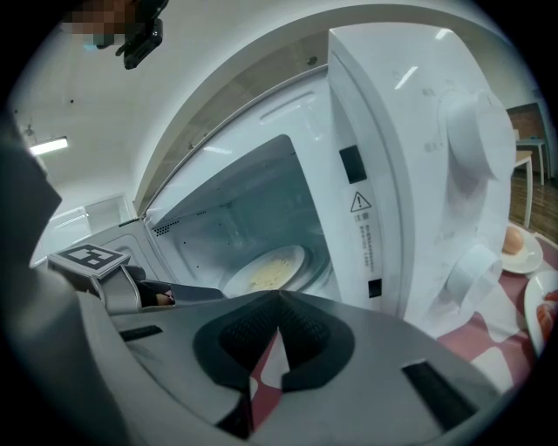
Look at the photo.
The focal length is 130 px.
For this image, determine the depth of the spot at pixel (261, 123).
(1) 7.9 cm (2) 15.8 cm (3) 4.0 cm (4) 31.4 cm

1

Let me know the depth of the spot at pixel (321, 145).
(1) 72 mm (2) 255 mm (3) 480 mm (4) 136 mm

1

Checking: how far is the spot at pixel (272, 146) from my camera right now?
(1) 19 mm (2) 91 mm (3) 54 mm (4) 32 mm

2

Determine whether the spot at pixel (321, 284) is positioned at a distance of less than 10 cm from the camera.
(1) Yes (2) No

2

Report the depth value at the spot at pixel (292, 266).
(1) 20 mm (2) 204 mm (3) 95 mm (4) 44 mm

2

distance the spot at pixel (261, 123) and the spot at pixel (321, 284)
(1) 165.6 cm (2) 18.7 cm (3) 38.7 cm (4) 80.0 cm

2

